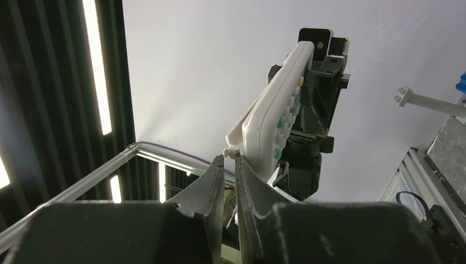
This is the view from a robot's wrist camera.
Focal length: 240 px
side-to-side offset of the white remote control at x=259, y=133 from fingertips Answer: right 1.8 cm
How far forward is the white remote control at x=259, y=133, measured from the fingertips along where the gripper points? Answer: roughly 1.0 cm
